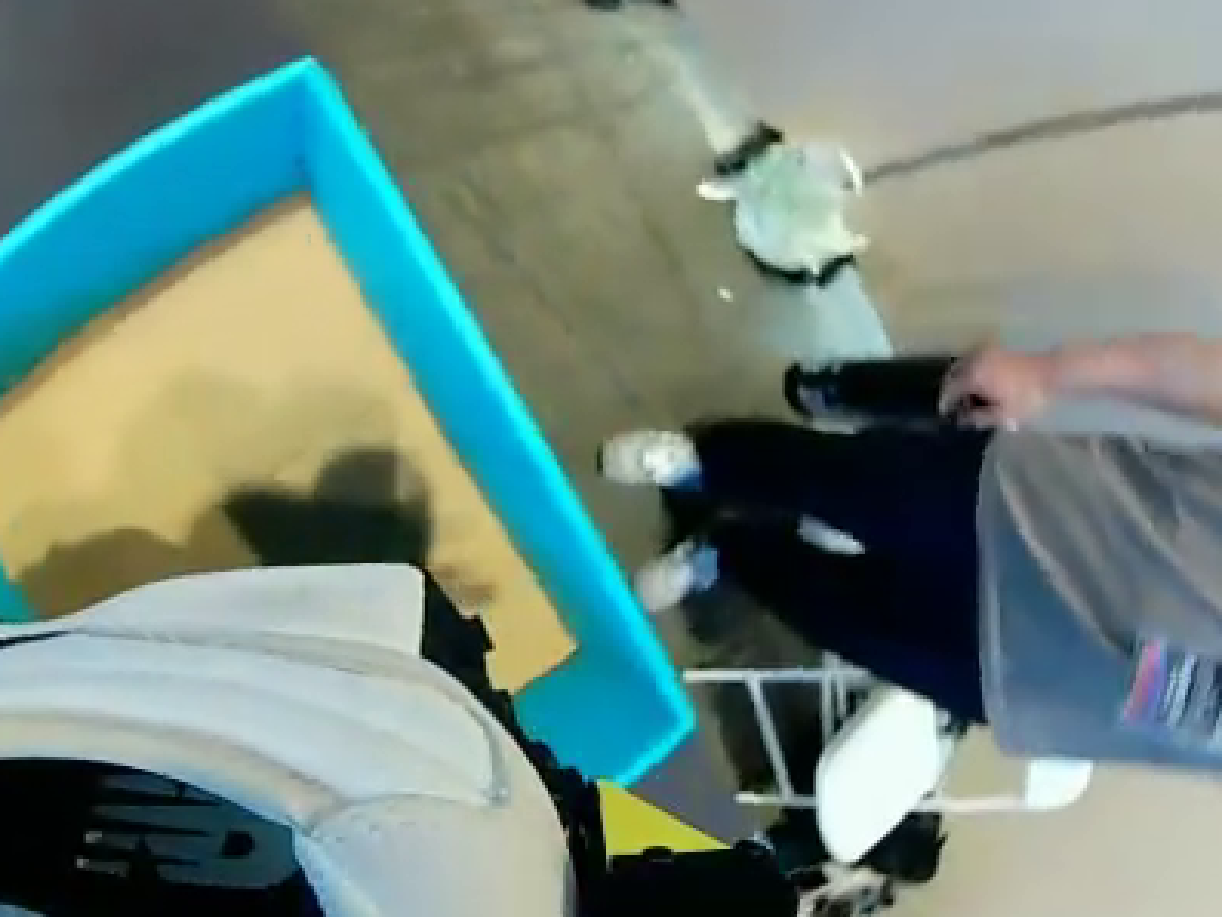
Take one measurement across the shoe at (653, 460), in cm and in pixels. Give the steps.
Physical size ≈ 19.1 cm
Edge pixels: (601, 460), (697, 460)
Size in pixels = 697 − 601 = 96 px
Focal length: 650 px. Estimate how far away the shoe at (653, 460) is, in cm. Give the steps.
Depth = focal length × physical size / size in pixels = 650 × 19.1 / 96 = 129.3 cm
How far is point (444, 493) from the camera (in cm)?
39.6
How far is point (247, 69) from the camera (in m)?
0.301
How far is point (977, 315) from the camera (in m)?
1.110
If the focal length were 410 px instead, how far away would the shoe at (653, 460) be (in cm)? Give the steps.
Depth = focal length × physical size / size in pixels = 410 × 19.1 / 96 = 81.6 cm
